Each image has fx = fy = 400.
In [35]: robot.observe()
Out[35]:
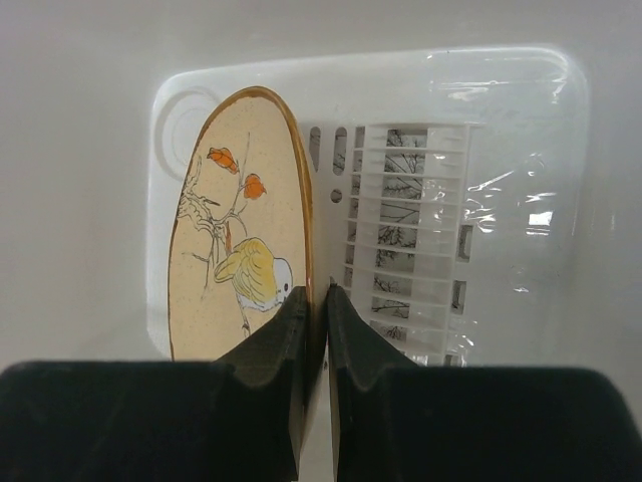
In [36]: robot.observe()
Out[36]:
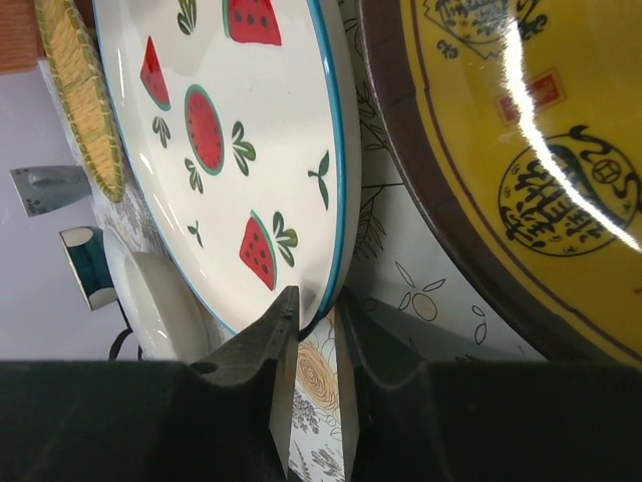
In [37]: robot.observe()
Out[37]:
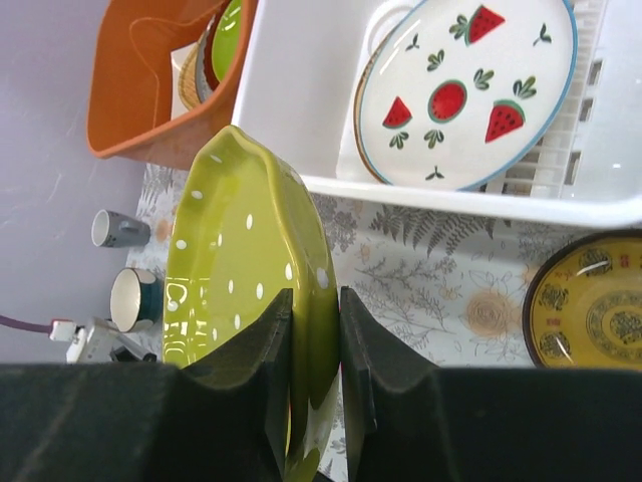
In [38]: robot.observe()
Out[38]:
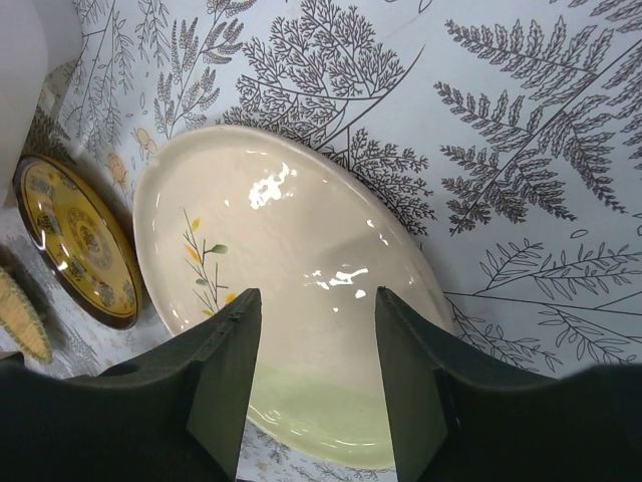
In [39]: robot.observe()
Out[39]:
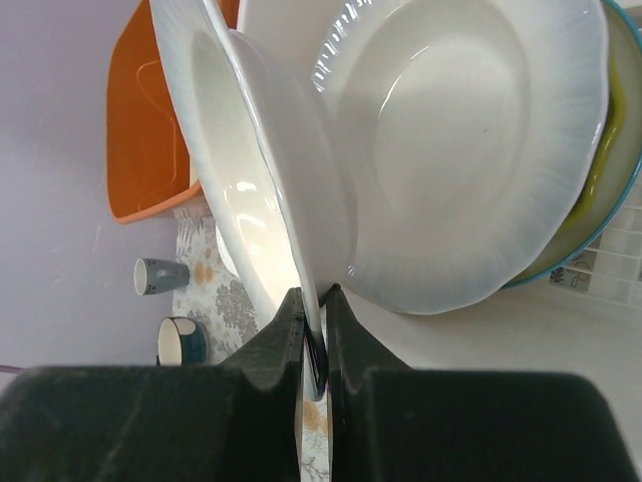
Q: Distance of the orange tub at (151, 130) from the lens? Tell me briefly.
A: Close to 651mm.
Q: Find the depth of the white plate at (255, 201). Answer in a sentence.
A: It's roughly 214mm from the lens.
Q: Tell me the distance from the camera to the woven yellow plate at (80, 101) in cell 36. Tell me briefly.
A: Somewhere near 363mm.
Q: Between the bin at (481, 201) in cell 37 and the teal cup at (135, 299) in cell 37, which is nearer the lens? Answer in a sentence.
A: That would be the bin.
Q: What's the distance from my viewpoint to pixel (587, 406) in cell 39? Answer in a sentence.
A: I'd say 31mm.
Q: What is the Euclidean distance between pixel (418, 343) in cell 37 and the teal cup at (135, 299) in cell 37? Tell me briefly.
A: Best guess: 486mm.
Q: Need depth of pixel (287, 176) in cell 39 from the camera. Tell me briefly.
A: Estimated at 113mm.
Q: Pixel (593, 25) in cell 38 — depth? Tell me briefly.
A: 102mm, roughly.
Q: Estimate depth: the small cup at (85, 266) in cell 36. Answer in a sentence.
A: The small cup at (85, 266) in cell 36 sits about 487mm away.
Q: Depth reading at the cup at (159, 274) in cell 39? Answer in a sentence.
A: It's roughly 725mm from the lens.
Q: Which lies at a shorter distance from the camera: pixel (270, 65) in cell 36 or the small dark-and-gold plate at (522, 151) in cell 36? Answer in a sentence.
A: Pretty sure it's the small dark-and-gold plate at (522, 151) in cell 36.
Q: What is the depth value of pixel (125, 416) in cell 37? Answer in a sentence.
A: The camera is 31mm from pixel (125, 416) in cell 37.
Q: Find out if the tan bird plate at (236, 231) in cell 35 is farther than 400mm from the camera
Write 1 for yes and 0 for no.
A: 0
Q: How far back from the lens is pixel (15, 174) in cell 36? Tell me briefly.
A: Close to 534mm.
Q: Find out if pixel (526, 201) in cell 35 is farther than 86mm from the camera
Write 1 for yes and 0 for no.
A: 1
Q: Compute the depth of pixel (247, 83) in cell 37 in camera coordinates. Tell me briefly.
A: Approximately 375mm.
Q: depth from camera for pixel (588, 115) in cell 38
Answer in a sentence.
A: I'd estimate 111mm.
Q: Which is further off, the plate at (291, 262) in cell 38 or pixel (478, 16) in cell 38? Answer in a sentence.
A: That's the plate at (291, 262) in cell 38.
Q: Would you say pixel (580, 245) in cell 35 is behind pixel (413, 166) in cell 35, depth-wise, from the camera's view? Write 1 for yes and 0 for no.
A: 0
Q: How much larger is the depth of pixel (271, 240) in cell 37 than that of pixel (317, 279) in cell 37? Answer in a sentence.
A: Pixel (271, 240) in cell 37 is 68mm farther back.
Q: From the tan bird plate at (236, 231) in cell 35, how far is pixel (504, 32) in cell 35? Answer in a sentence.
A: I'd say 172mm.
